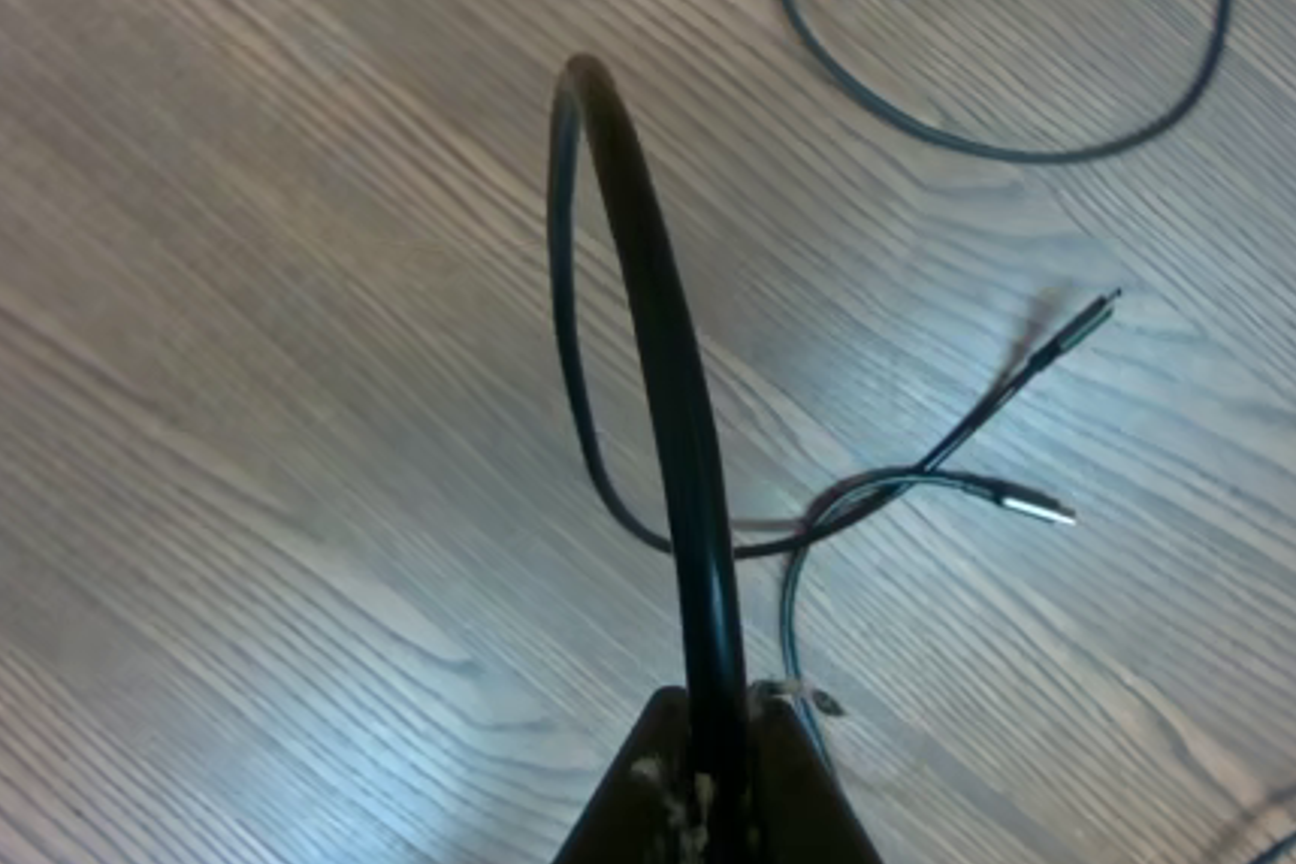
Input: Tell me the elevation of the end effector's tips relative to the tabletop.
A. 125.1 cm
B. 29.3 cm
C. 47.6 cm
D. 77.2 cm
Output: B
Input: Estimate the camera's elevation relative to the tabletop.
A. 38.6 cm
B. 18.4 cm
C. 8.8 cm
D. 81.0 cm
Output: A
